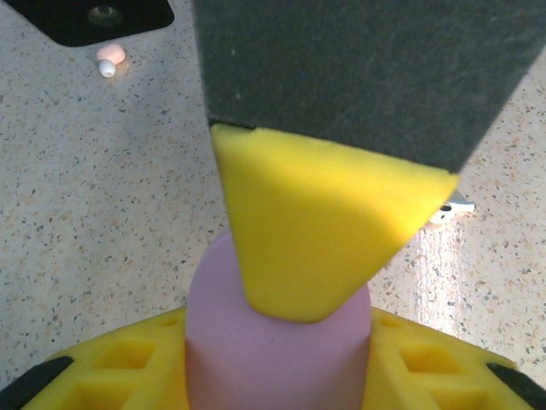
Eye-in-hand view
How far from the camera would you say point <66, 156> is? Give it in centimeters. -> 22.9 cm
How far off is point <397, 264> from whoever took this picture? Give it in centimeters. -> 19.3 cm
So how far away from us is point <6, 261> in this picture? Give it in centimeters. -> 20.0 cm
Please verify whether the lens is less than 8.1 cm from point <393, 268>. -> no
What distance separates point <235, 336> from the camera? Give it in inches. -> 2.7 in
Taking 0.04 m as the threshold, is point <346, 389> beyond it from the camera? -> yes
